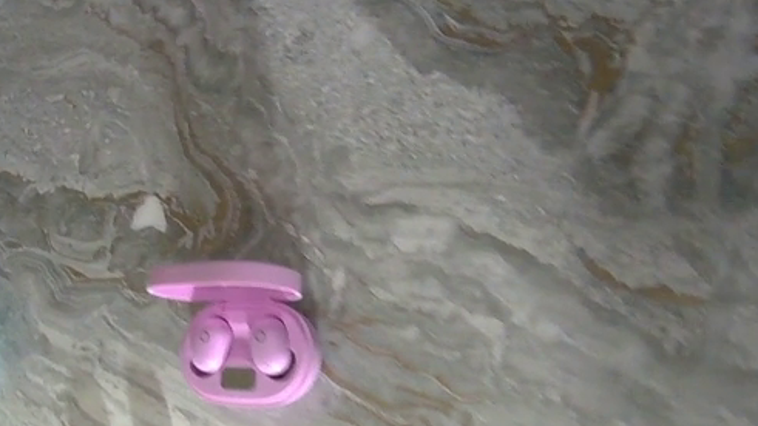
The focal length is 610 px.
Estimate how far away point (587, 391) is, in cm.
19.6
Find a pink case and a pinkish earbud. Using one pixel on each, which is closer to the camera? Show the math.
Pink case: at (221, 281), depth: about 20.1 cm
Pinkish earbud: at (269, 335), depth: about 22.4 cm
Compare the depths: 20.1 < 22.4
Closer to the camera: pink case
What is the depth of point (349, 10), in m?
0.262
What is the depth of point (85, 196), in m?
0.312
